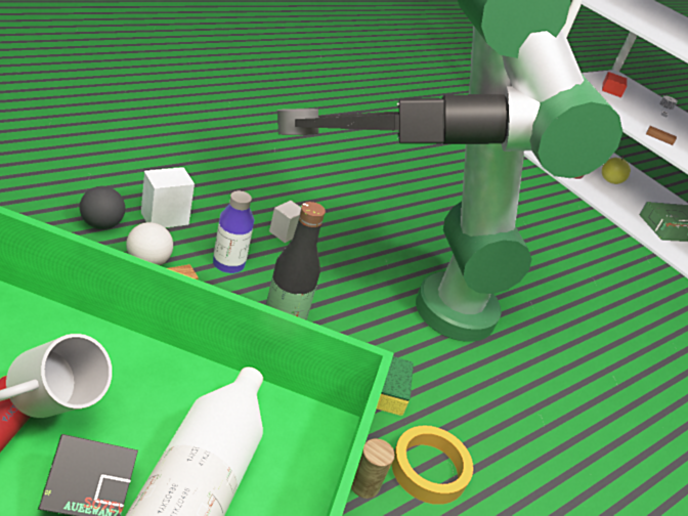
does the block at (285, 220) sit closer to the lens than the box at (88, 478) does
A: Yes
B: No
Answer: B
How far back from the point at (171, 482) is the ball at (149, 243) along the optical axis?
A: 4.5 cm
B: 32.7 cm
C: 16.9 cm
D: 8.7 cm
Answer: B
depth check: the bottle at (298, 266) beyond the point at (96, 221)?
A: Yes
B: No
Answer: B
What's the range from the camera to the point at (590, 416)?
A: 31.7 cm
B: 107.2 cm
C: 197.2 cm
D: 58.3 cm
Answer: B
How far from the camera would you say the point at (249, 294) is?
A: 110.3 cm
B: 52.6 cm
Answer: A
